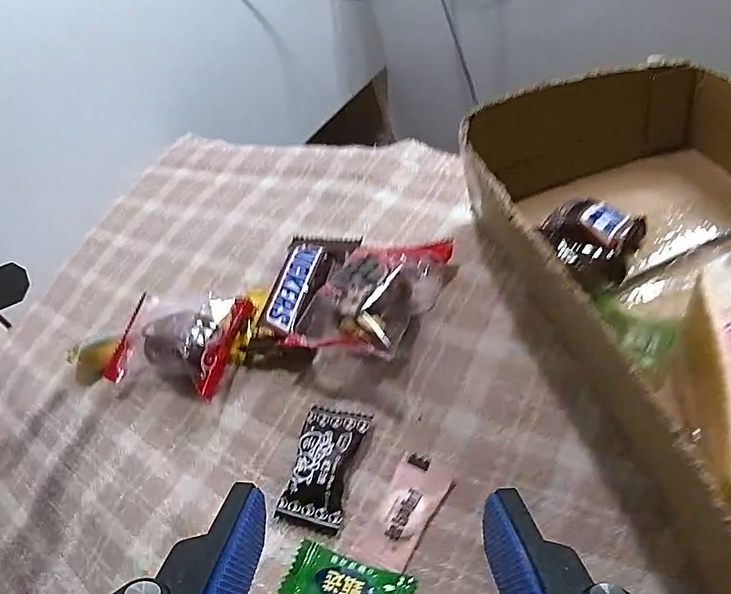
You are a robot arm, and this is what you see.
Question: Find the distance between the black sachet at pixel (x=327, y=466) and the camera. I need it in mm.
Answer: The camera is 187 millimetres from the black sachet at pixel (x=327, y=466).

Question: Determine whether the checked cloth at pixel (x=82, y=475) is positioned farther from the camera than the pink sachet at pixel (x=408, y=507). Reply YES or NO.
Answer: YES

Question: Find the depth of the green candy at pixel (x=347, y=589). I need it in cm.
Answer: Looks like 15.7 centimetres.

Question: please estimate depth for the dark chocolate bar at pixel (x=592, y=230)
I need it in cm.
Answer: Somewhere near 17.6 centimetres.

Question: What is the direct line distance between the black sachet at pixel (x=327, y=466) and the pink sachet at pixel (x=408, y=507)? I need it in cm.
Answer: Somewhere around 3.6 centimetres.

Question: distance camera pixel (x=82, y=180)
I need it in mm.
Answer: It's 393 millimetres away.

